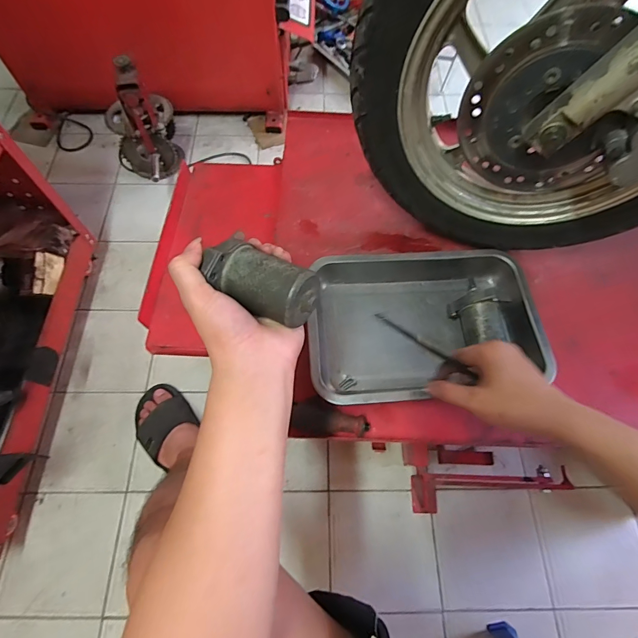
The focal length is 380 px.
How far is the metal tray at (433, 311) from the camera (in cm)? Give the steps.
Edges: (307, 337), (540, 318)
Physical size ~ 32.4 cm
Size in the image = sqrt((540 - 307)**2 + (337 - 318)**2) = 234 px
Depth = focal length * physical size / size in the image = 380 * 32.4 / 234 = 52.6 cm
